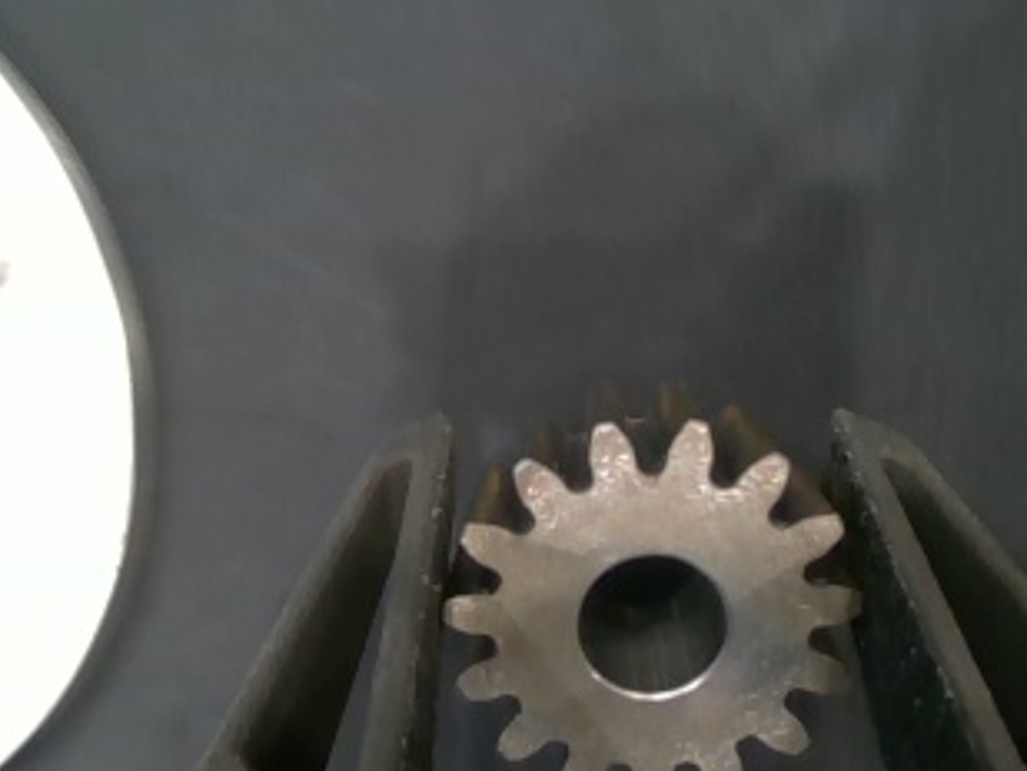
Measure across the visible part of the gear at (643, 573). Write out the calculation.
Physical span ≈ 3.5 cm
Opposite edges: (612, 424), (683, 762)
Span in the image = √((683 - 612)² + (762 - 424)²) = 345 px
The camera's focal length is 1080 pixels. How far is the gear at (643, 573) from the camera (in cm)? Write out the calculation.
Depth = focal length × physical span / span in the image = 1080 × 3.5 / 345 = 11.0 cm
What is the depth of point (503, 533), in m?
0.105
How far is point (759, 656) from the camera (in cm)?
10.7
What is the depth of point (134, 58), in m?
0.141
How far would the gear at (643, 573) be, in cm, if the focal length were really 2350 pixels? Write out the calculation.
Depth = focal length × physical span / span in the image = 2350 × 3.5 / 345 = 23.8 cm
